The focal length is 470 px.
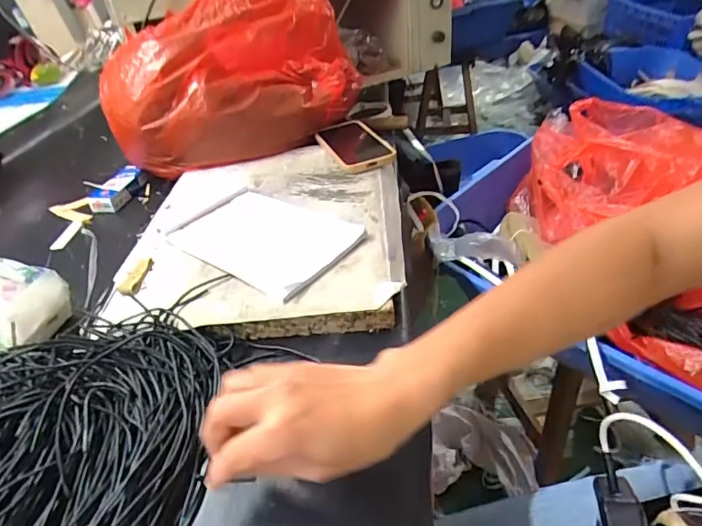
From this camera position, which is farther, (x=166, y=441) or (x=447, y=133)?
(x=447, y=133)

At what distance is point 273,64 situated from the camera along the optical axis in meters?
0.738

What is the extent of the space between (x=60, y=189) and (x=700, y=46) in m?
2.376

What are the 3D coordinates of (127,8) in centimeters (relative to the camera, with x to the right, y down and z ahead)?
(-43.2, -49.1, 89.7)

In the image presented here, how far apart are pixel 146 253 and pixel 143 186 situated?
27.4cm

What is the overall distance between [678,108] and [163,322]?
1.971 metres

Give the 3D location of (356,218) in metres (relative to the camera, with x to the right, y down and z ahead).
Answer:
(0.005, -0.052, 0.544)

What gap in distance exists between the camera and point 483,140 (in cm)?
202.1

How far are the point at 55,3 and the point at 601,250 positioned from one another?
1.599 meters

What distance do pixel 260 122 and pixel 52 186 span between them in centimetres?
36.5

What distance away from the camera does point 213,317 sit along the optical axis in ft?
1.404

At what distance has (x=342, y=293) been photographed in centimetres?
44.6

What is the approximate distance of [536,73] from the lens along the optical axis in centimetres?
257.9

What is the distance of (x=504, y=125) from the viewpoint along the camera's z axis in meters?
2.320

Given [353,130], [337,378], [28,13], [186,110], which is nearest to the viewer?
[337,378]

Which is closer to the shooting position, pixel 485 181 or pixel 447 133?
pixel 485 181

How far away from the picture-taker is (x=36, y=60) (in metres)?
1.184

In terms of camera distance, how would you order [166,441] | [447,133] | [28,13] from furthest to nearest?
[447,133], [28,13], [166,441]

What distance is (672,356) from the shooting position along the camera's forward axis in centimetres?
56.0

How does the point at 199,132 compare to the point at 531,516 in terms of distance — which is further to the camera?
the point at 199,132

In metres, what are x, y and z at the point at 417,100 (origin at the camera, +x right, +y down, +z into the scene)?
(0.363, -0.900, 2.624)

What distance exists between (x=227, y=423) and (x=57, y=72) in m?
1.265

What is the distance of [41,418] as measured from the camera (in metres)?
0.333
